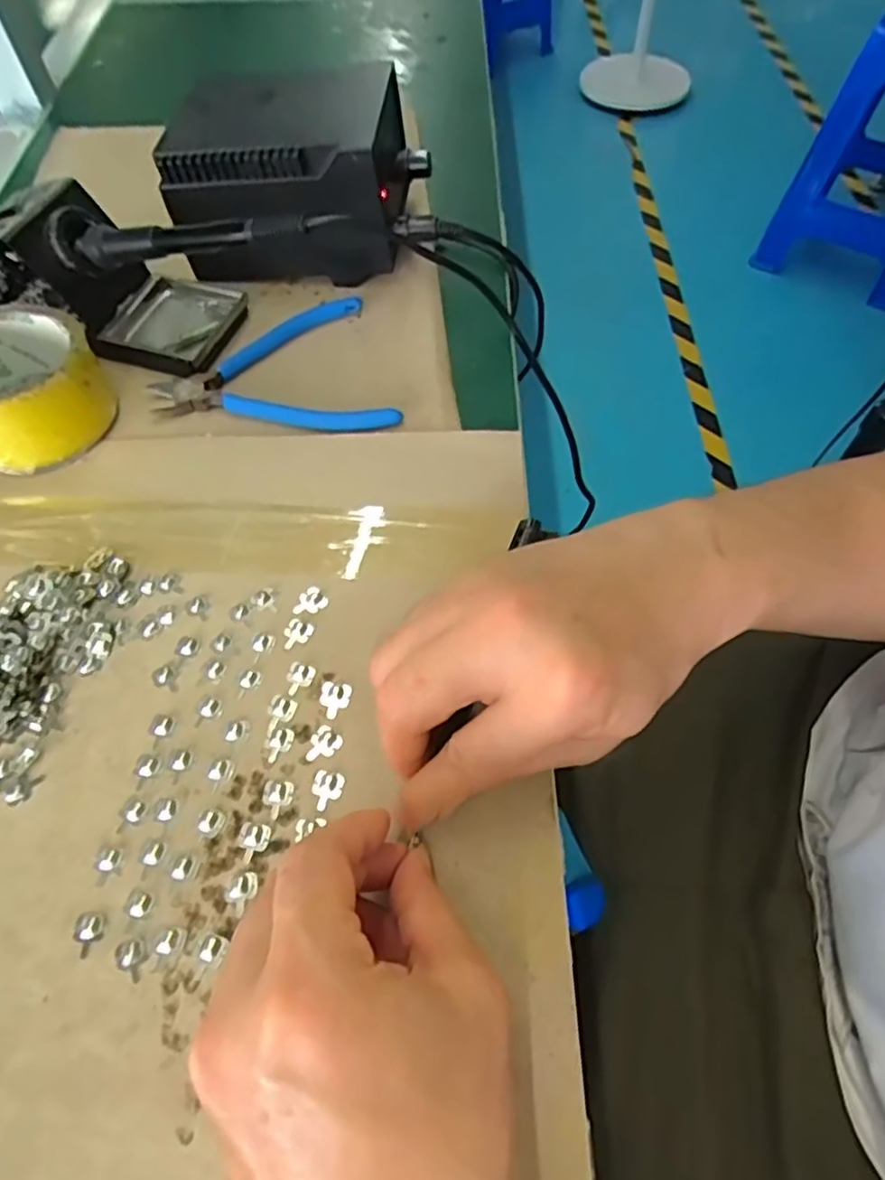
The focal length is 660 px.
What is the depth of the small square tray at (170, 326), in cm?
42.0
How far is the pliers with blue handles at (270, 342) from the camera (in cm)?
40.6
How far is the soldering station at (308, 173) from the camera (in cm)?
44.0
